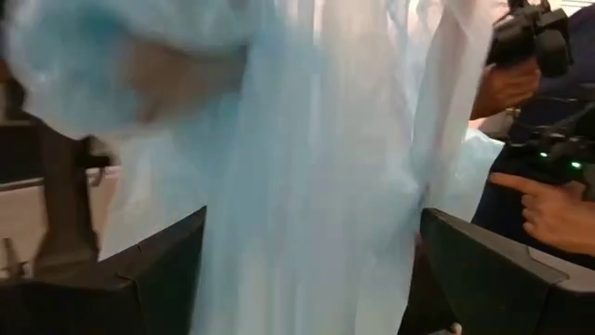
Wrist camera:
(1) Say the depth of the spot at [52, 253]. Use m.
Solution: about 0.401 meters
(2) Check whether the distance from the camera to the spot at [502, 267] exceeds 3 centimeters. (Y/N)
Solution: Y
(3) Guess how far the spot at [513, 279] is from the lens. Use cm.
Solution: about 6.8 centimeters
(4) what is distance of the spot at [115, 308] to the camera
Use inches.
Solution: about 2.1 inches
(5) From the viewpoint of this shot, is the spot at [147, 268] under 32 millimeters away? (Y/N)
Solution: N
